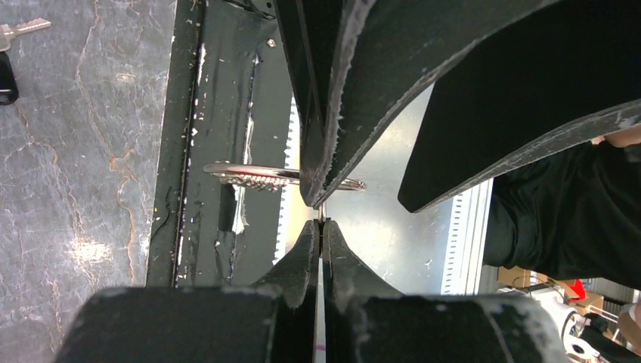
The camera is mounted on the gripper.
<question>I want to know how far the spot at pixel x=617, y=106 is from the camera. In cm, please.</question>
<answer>It's 6.7 centimeters away.</answer>
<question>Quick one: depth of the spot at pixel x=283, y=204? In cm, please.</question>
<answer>The spot at pixel x=283, y=204 sits about 41.2 centimeters away.</answer>
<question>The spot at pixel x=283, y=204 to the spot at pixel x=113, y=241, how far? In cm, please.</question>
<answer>It's about 18.4 centimeters.</answer>
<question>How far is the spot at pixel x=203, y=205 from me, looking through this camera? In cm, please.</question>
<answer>I'd say 36.1 centimeters.</answer>
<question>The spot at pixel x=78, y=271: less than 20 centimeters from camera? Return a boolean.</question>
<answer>False</answer>
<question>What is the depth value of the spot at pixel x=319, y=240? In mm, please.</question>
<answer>The depth is 114 millimeters.</answer>
